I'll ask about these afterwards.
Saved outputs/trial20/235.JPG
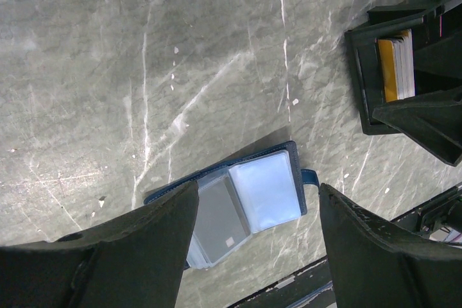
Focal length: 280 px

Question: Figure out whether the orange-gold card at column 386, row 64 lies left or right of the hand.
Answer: right

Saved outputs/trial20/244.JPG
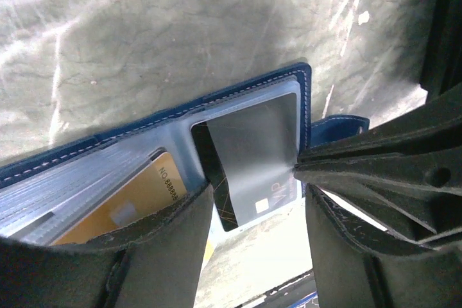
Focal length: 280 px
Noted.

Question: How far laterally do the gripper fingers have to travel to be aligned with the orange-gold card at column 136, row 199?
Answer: left: 1.8 inches

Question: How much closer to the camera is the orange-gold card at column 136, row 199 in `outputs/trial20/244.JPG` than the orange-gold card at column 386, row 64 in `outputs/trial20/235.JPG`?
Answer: 6.1 inches

